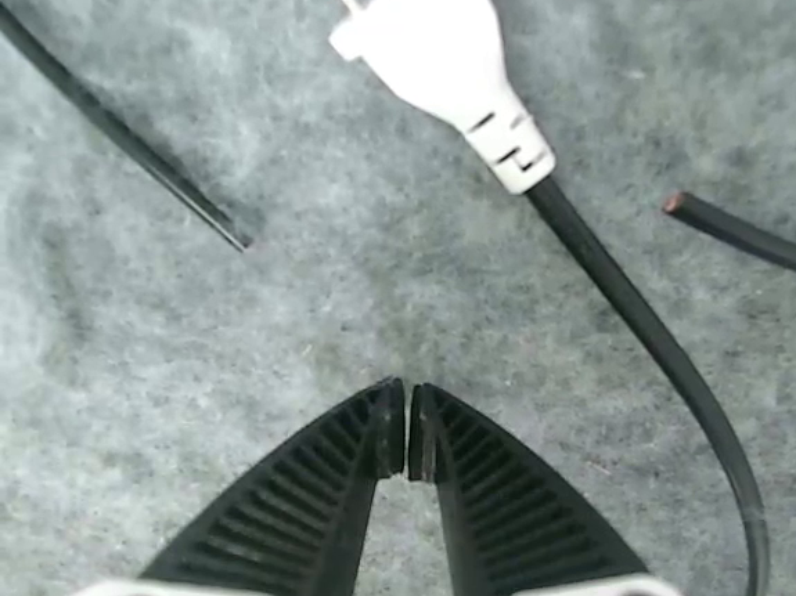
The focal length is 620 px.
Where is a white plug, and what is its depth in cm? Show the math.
Position in the image: (429, 33)
Opposite edges: (409, 103), (491, 2)
Apparent size = sqrt((491 - 409)^2 + (103 - 2)^2) = 130 px
Real size: about 1.9 cm
Depth = focal length * real size / apparent size = 620 * 1.9 / 130 = 9.1 cm
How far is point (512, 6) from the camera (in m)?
0.099
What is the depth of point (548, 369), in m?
0.123
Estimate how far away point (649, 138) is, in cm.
10.7
